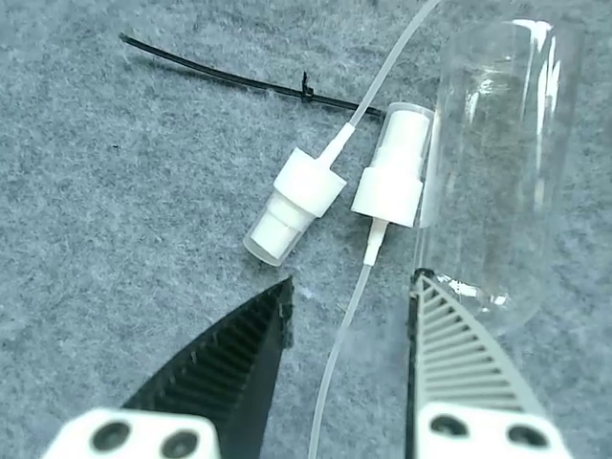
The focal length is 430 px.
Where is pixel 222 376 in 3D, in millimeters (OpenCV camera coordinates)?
(-18, 32, 95)

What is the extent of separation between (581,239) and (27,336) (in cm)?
22.8

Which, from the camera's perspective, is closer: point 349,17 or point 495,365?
point 495,365

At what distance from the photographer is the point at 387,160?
153 millimetres

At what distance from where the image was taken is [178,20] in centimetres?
17.4

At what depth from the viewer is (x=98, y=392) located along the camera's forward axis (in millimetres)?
185

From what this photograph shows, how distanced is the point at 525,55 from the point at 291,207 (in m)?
0.10

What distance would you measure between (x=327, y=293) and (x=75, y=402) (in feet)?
0.39

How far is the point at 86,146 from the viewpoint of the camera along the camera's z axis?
180 millimetres

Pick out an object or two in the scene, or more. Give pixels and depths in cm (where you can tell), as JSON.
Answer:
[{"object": "black cable tie", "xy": [239, 80]}, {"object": "bare bottle", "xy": [497, 162], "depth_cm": 16.3}]

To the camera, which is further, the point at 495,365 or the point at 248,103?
the point at 248,103

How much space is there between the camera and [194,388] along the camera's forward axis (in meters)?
0.09

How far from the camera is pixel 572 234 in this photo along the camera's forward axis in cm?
16.2

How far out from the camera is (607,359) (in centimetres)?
16.2

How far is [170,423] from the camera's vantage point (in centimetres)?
7.6

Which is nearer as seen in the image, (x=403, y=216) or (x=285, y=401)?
(x=403, y=216)

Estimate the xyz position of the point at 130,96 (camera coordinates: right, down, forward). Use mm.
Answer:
(-72, -54, 177)

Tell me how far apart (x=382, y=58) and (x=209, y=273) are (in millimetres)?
109
